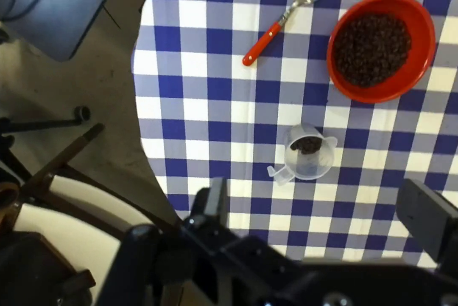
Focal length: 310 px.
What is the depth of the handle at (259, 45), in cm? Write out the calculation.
True size ~ 8.7 cm
Opposite edges: (244, 64), (279, 24)
Size in pixels = sqrt((279 - 244)**2 + (64 - 24)**2) = 53 px
Distance from the camera = focal length * true size / size in pixels = 310 * 8.7 / 53 = 50.9 cm
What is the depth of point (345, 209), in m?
0.665
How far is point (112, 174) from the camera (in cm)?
146.8
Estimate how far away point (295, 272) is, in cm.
8.5
